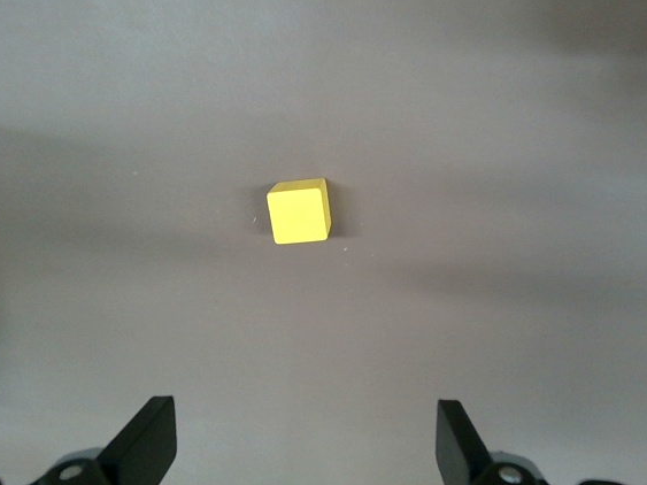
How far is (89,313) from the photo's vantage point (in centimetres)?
52.6

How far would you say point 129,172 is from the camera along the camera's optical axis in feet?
1.512

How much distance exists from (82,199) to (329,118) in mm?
275

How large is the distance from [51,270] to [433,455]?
1.662ft

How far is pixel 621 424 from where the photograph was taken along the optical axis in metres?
0.502

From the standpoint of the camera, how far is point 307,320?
498mm

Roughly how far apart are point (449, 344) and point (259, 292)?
0.220 m

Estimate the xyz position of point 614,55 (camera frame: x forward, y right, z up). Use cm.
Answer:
(37.7, 25.3, 16.3)

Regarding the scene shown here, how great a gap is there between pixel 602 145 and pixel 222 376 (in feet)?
1.562

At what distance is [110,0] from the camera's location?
40.7cm

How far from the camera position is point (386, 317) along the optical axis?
48.7cm

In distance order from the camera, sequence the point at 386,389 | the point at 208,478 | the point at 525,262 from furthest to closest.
the point at 208,478 > the point at 386,389 > the point at 525,262

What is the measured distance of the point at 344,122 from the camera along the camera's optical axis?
0.421 meters

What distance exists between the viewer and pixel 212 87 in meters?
0.423

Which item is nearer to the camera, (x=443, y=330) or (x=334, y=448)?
(x=443, y=330)

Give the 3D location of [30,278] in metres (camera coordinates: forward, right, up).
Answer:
(0.517, -0.336, -0.042)

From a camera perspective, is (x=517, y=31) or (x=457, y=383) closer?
(x=517, y=31)

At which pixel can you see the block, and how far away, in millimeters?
[300,212], 405 millimeters
